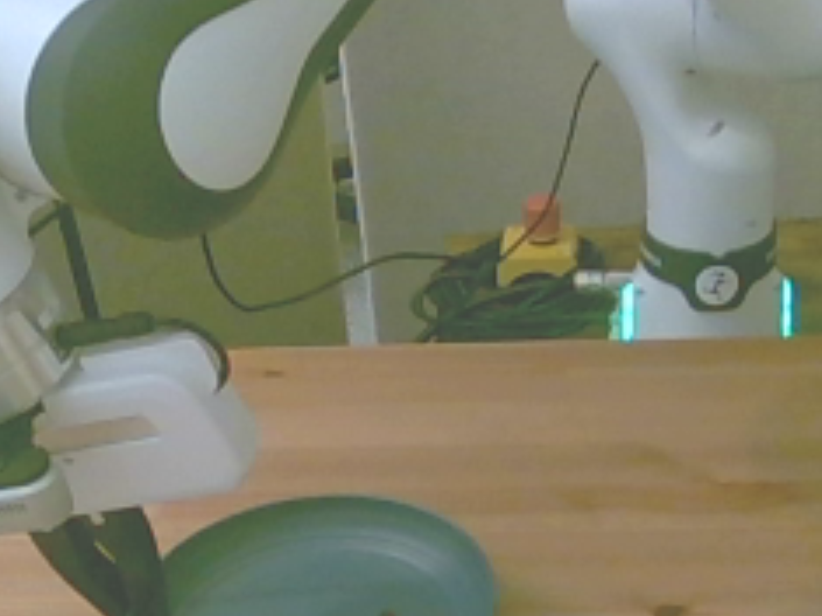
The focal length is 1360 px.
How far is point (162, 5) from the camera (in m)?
0.499
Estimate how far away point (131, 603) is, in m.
0.701
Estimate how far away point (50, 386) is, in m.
0.596
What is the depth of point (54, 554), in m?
0.679
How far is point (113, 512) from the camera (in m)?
0.656
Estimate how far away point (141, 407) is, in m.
0.599
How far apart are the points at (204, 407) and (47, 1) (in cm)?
17.8
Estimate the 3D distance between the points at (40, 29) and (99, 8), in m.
0.031
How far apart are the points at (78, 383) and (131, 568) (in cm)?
12.6
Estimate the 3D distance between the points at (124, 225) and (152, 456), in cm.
12.9
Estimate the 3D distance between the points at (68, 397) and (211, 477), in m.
0.073
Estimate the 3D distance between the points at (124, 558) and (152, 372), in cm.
13.1
